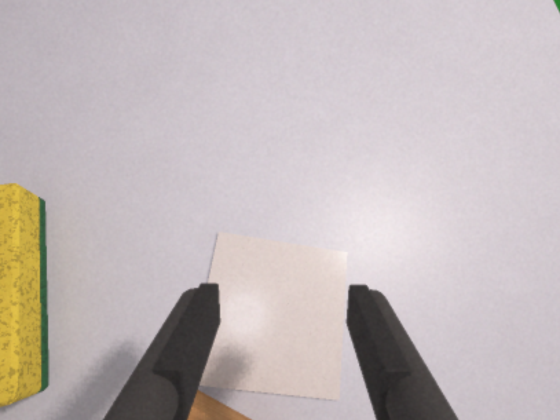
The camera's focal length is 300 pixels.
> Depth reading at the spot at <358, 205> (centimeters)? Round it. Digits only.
23
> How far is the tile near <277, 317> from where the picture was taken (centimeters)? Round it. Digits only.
19
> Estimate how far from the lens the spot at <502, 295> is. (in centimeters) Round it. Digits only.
22
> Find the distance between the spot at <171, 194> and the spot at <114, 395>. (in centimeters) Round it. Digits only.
12
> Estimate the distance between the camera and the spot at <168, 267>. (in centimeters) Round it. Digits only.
19
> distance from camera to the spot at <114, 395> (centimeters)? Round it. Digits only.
17
